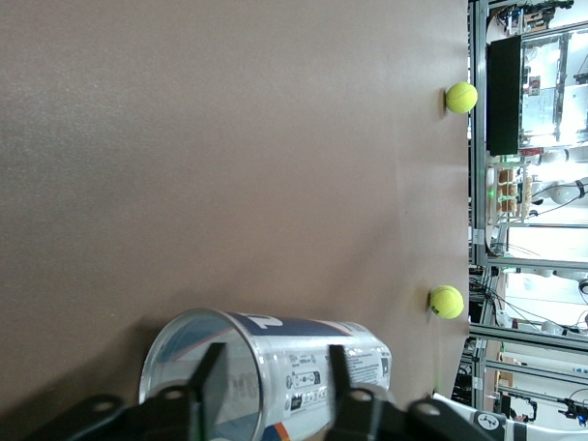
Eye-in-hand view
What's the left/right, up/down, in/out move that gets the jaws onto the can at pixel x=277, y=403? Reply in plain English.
Go 0 centimetres to the left, 1 centimetre down and 0 centimetres back.
